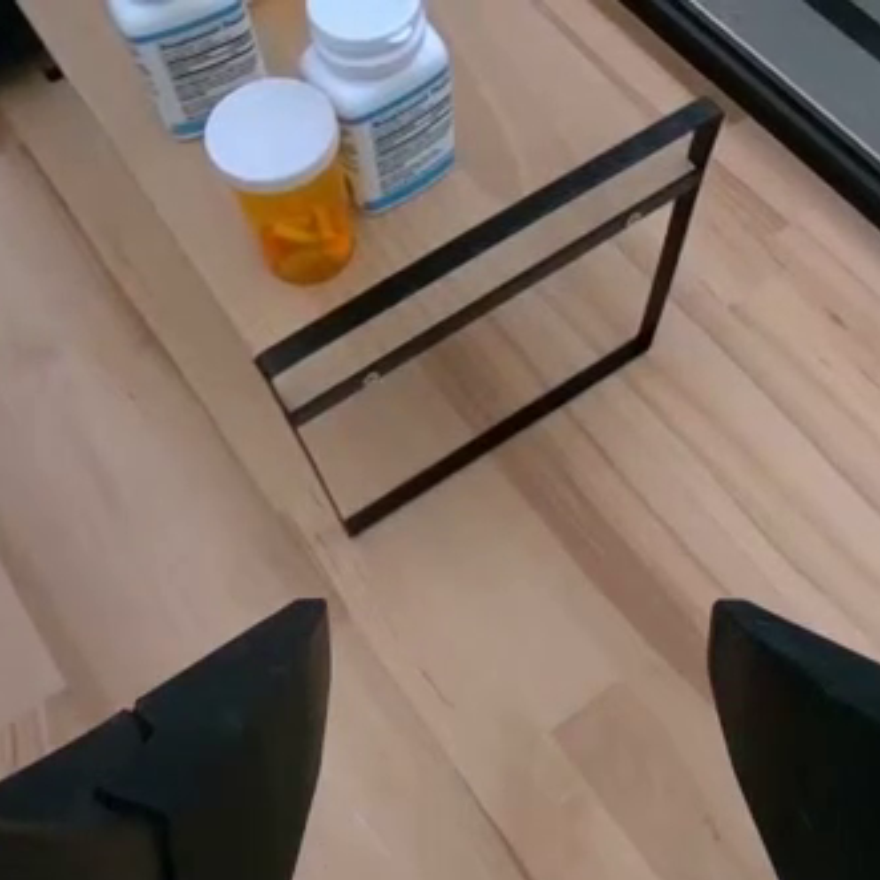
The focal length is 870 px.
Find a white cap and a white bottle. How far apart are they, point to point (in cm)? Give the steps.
White cap: pixel (275, 118), depth ≈ 29.5 cm
White bottle: pixel (376, 62), depth ≈ 29.2 cm
Gap across the image ≈ 3.9 cm
Depth gap = 29.5 − 29.2 = 0.3 cm
Distance = √(gap across the image² + depth gap²) = √(3.9² + 0.3²) = 3.9 cm
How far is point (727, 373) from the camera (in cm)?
48.9
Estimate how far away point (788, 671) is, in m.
0.086
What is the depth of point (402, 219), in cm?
35.7
